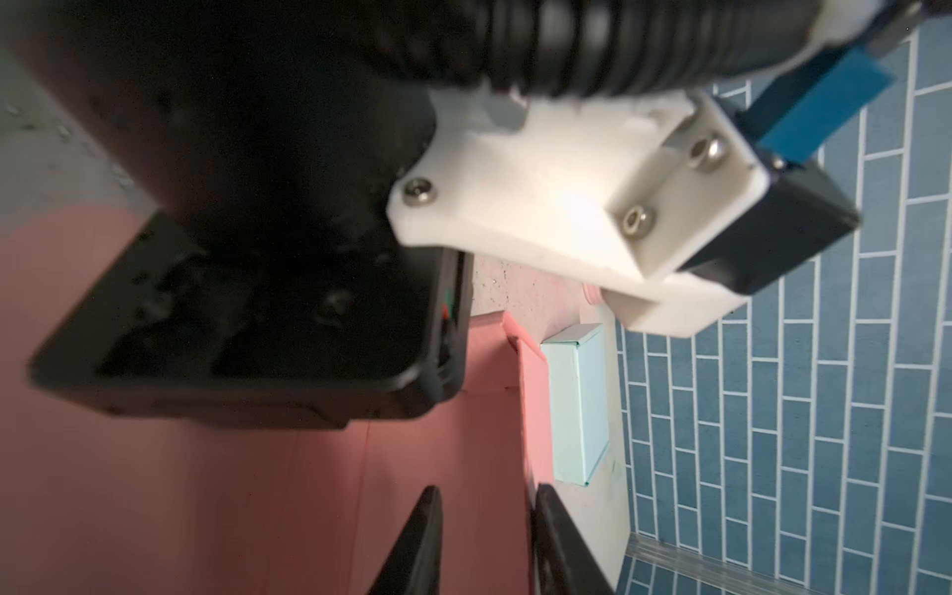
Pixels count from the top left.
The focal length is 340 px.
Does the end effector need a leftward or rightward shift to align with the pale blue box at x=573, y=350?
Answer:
right
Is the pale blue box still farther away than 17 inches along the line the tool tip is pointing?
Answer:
No
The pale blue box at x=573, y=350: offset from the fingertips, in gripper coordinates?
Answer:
3.9 inches right / 4.2 inches down / 9.4 inches forward
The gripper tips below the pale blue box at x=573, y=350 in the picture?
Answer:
Yes
